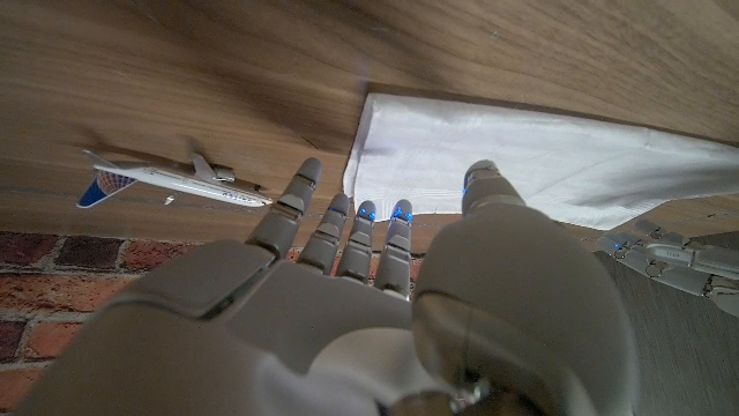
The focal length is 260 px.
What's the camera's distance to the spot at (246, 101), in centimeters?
16.3 centimeters

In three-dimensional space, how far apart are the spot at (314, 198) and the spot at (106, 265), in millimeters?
474 millimeters

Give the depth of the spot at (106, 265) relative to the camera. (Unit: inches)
19.2 inches

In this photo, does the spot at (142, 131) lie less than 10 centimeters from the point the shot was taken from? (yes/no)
No

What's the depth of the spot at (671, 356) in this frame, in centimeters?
140.0 centimeters

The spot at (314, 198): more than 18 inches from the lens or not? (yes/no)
No

